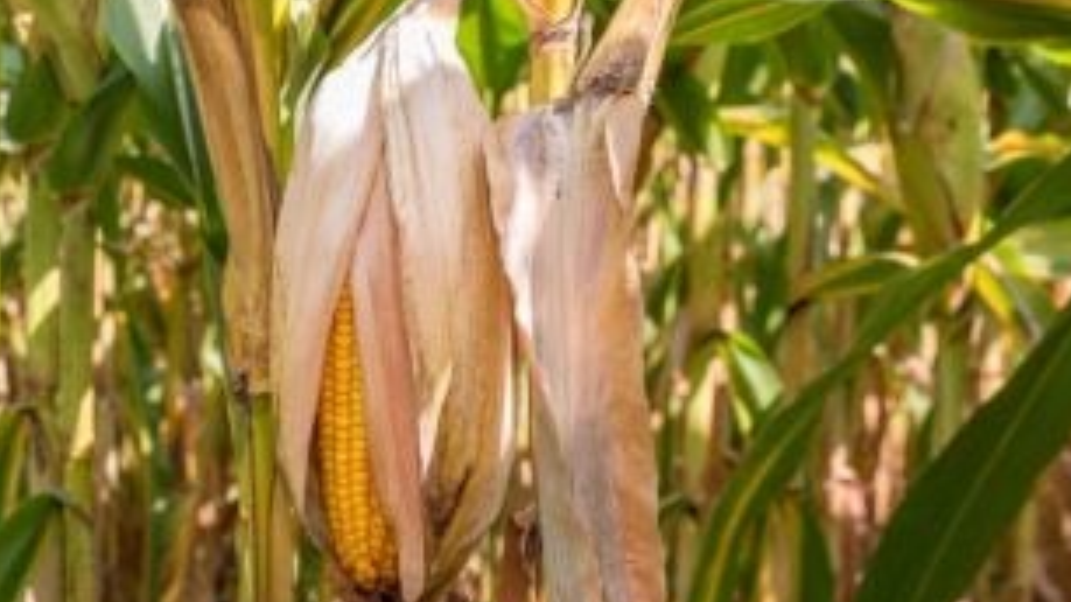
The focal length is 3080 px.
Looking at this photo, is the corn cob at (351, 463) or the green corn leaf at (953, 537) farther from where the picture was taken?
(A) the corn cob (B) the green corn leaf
(B) the green corn leaf
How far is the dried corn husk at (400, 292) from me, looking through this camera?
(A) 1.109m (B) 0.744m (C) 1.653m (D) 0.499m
(A) 1.109m
